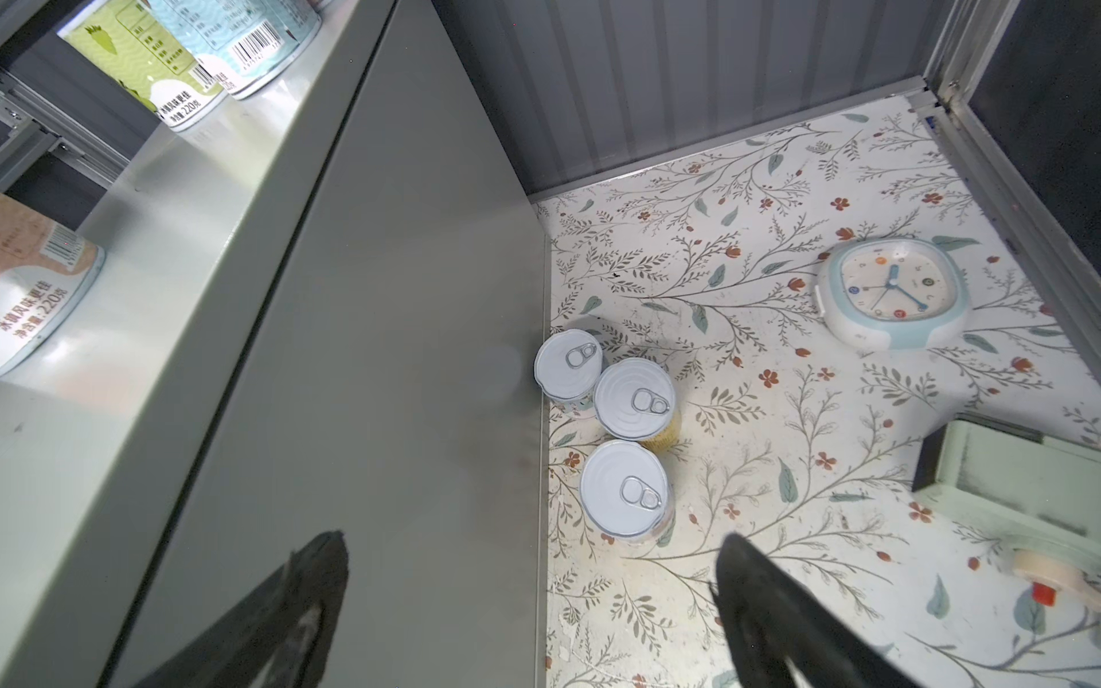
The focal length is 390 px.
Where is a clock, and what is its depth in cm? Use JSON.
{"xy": [892, 299], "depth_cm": 33.9}
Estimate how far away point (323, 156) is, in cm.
19.6
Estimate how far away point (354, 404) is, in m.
0.191
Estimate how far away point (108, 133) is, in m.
0.627
